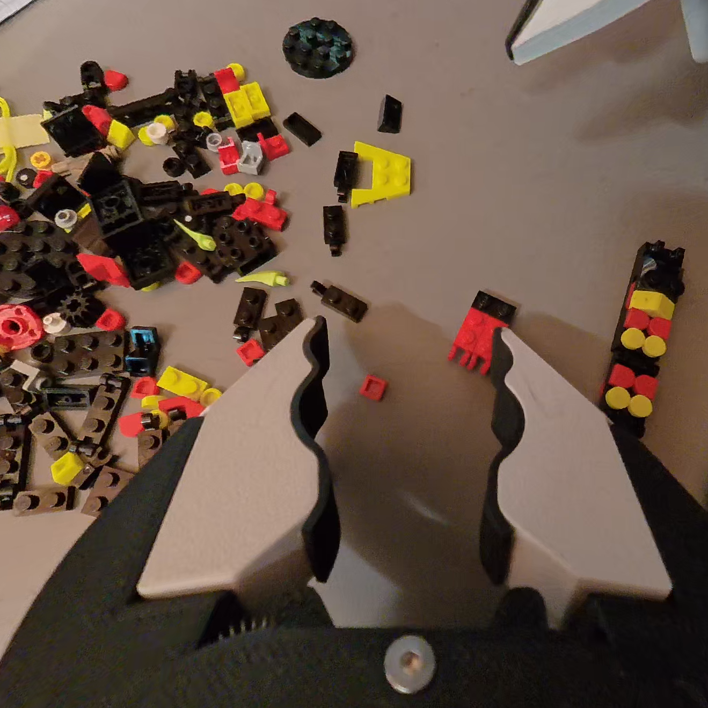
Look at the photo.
Question: Would you say the surface at (525,479) lies more than 5 inches from where the camera is? (Y/N)
Answer: N

Question: Checking: how far is the surface at (568,599) from my camera right now in inches?
Answer: roughly 2.3 inches

Question: Check which of the surface at (321,13) and the surface at (395,414) is farther from the camera.
Answer: the surface at (321,13)

